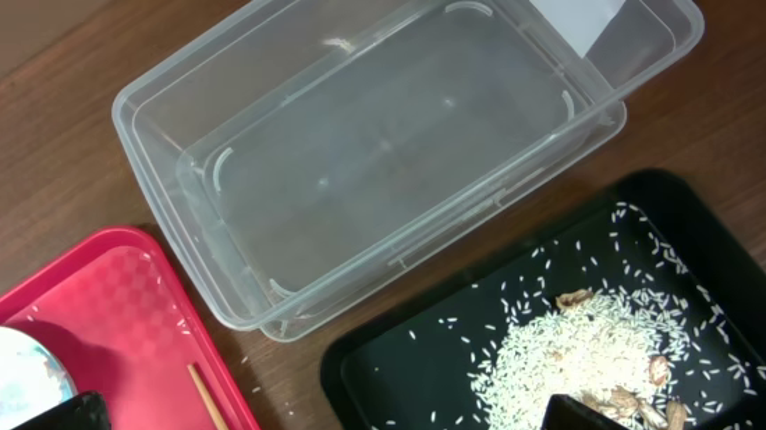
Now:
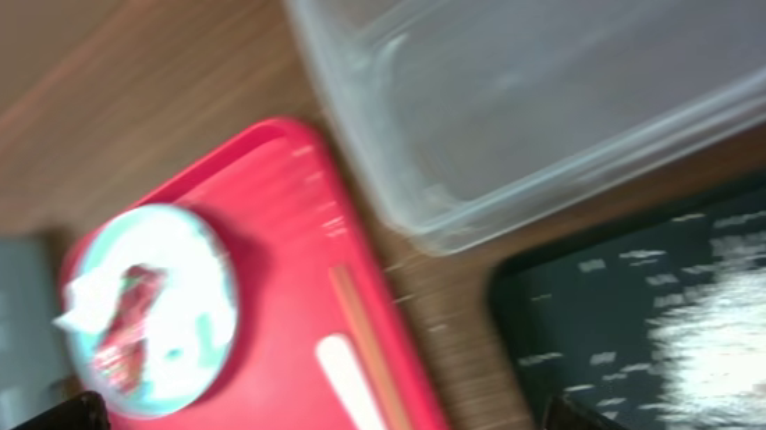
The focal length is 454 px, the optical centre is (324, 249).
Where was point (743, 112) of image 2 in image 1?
[495, 200]
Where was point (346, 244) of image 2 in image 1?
[194, 343]
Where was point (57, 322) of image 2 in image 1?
out of view
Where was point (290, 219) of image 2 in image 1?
[137, 324]
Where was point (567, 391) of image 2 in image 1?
out of view
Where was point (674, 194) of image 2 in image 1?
[462, 267]
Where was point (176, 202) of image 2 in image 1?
[8, 320]
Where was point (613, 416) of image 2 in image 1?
out of view
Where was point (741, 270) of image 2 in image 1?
[518, 324]
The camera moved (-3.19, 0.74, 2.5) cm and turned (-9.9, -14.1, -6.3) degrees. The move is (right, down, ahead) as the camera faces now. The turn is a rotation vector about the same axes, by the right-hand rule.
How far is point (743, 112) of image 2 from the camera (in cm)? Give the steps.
In image 1: (495, 200)
Lens distortion: small
With the camera's turn undone = (495, 200) rotated by (9.9, 14.1, 6.3) degrees = (658, 135)
Parallax in x = 658 − 743 = -85 px
Pixels from centre = 658 − 324 = 334 px
Depth = (focal length × move right − pixels from centre × move ahead) / parallax = (454 × (-3.19) − 334 × 2.5) / (-85) = (-1448.26 − 835) / (-85) = -2283.26 / (-85) = 26.9 cm
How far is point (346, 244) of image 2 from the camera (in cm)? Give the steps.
In image 1: (194, 343)
Lens distortion: small
With the camera's turn undone = (194, 343) rotated by (9.9, 14.1, 6.3) degrees = (306, 253)
Parallax in x = 306 − 346 = -40 px
Pixels from centre = 306 − 324 = -18 px
Depth = (focal length × move right − pixels from centre × move ahead) / parallax = (454 × (-3.19) − (-18) × 2.5) / (-40) = (-1448.26 − (-45)) / (-40) = -1403.26 / (-40) = 35.1 cm
